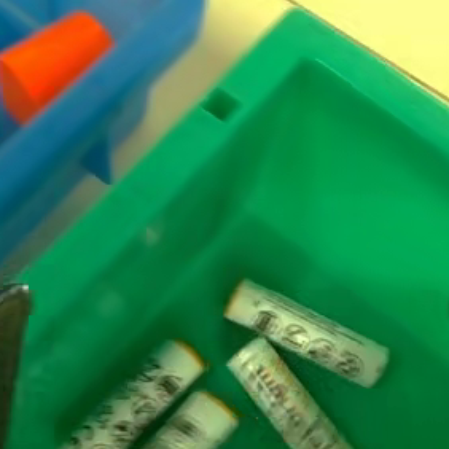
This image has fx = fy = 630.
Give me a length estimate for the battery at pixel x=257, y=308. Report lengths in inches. I make the battery at pixel x=257, y=308 about 2 in.
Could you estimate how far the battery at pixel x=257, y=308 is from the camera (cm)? 20 cm from the camera.
